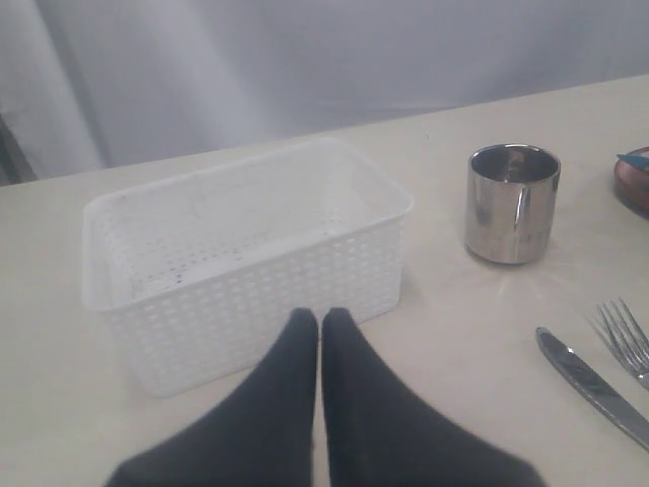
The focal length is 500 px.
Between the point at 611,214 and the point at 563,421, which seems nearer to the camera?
the point at 563,421

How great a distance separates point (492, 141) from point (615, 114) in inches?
6.70

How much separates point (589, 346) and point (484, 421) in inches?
3.82

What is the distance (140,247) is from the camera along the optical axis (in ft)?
1.382

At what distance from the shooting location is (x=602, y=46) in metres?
0.848

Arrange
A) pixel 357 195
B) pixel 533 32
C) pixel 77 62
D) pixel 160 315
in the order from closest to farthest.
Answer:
pixel 160 315, pixel 357 195, pixel 77 62, pixel 533 32

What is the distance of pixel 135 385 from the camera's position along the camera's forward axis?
1.147ft

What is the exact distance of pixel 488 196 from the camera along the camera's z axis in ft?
1.240

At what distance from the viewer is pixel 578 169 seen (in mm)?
530

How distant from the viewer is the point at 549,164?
1.245 feet

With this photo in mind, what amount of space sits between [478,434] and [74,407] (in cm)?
26.1

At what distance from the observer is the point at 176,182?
0.405 metres

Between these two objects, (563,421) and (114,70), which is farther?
(114,70)

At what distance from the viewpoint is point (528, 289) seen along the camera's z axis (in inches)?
15.24

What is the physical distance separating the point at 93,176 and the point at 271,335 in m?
0.421

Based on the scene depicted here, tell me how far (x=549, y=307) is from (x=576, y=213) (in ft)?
0.450

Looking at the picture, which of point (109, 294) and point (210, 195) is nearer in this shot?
point (109, 294)

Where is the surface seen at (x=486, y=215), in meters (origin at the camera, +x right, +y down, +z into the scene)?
(0.127, -0.004, 0.389)

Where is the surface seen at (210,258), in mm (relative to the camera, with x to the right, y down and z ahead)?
(-101, 33, 449)

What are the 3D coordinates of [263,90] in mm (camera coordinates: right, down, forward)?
(-90, -196, 754)

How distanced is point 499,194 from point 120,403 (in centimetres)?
30.4

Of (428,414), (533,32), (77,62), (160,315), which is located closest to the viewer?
(428,414)

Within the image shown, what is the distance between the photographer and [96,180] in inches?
24.90
